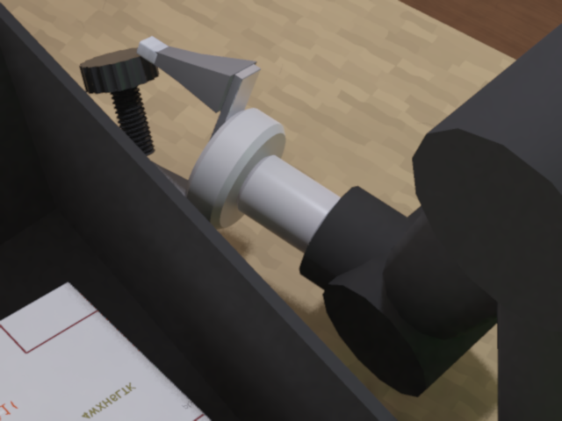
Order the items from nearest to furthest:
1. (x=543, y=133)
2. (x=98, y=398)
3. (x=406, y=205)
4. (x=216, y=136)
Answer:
(x=543, y=133) → (x=98, y=398) → (x=216, y=136) → (x=406, y=205)

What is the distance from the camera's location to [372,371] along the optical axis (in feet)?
2.22

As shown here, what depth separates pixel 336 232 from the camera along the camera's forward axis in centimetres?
64.4

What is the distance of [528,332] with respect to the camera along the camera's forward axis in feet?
1.39

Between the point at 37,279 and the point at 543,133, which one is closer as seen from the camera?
the point at 543,133

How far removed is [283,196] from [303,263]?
0.04 meters

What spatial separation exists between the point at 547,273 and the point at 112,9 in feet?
2.06

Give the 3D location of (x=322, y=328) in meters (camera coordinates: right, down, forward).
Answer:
(0.028, 0.080, 0.756)

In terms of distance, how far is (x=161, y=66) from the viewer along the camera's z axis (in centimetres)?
68.1

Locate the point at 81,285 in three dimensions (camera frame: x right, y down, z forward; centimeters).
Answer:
(-13.9, 5.2, 77.3)

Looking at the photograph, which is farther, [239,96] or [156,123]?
[156,123]

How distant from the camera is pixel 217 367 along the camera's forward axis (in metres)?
0.68

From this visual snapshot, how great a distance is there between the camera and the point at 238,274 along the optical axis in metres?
0.53

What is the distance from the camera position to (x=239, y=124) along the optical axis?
2.178 feet

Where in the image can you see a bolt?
(124,89)

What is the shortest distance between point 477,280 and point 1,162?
421mm

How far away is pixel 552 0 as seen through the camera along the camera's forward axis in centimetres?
197.1

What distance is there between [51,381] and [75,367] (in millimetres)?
15
